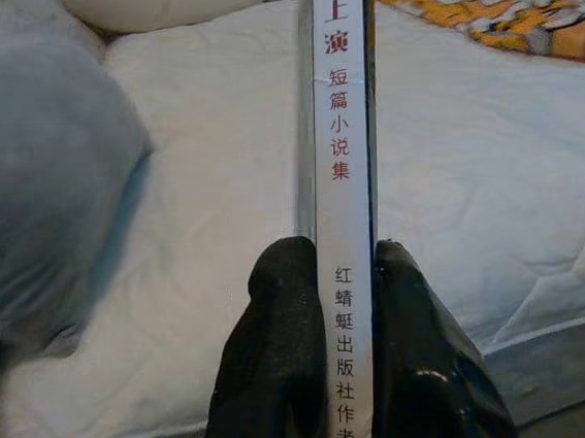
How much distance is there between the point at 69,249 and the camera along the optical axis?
14.74 inches

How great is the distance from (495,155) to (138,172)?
1.579 ft

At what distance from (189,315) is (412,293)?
35.4 centimetres

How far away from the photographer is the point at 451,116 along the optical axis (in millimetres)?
608

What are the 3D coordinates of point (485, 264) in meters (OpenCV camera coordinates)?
(0.193, 0.046, 0.414)

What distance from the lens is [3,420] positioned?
13.45 inches

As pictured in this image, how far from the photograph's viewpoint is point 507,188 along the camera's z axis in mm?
475

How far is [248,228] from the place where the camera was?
1.549 ft

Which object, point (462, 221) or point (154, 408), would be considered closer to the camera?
point (154, 408)

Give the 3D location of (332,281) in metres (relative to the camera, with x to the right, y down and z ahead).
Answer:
(0.007, 0.011, 0.069)

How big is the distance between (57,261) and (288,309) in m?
0.359

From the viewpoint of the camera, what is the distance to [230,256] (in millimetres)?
441

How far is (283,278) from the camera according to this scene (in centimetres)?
7.3

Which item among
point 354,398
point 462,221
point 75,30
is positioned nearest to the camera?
point 354,398

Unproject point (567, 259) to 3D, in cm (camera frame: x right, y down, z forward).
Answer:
(28.2, 4.1, 41.9)

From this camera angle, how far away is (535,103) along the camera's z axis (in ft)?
1.988

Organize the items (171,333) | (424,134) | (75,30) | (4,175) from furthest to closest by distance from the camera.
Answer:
1. (75,30)
2. (424,134)
3. (171,333)
4. (4,175)

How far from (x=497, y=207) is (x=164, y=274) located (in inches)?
14.38

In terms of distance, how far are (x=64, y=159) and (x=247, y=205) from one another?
19.8 centimetres

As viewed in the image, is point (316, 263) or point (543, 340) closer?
point (316, 263)

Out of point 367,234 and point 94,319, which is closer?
point 367,234

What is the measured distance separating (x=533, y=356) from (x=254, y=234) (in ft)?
1.068

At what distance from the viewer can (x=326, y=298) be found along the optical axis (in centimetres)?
6.9
